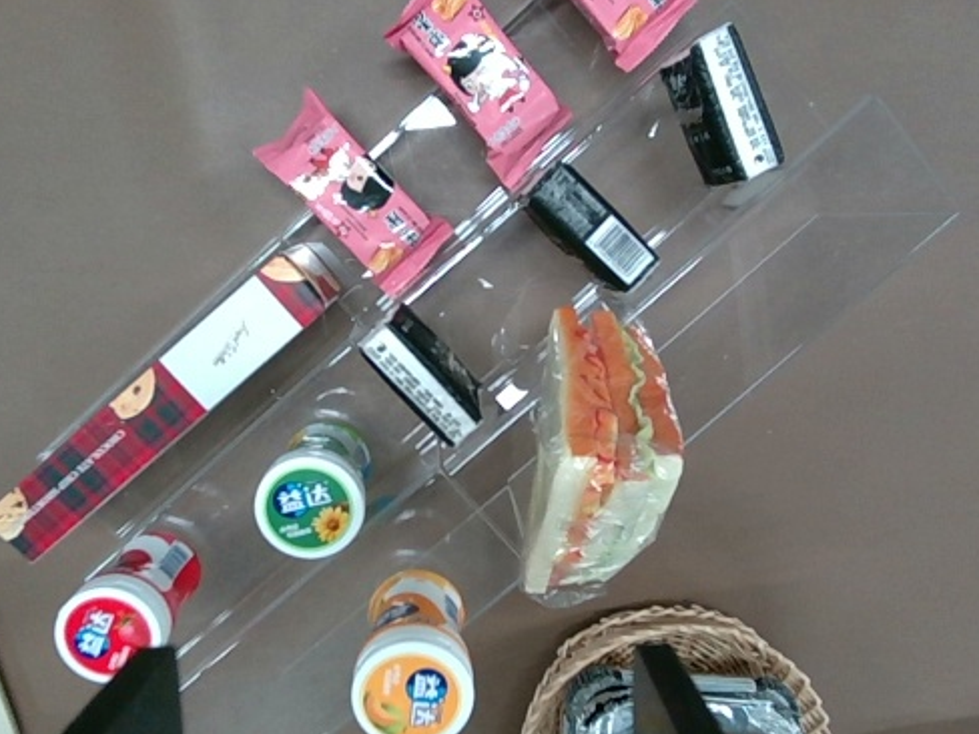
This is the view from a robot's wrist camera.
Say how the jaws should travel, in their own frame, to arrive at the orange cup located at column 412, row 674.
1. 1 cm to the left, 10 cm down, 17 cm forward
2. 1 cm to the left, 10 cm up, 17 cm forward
1. 1 cm to the left, 10 cm down, 17 cm forward
